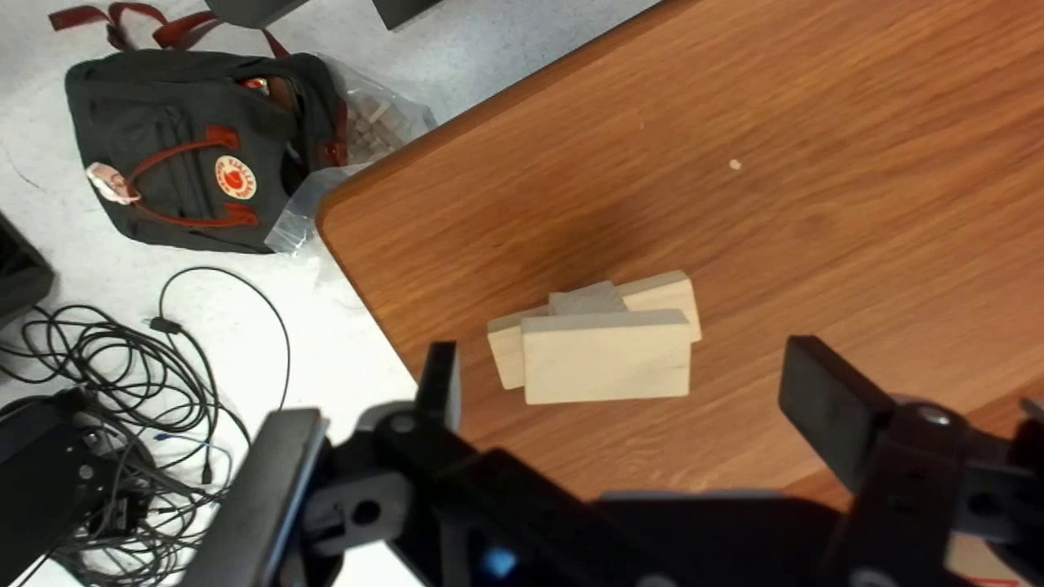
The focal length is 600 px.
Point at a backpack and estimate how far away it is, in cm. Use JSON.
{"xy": [208, 127], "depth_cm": 77.1}
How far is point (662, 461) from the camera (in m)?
0.32
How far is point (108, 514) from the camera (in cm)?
107.2
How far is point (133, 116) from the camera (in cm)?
77.0
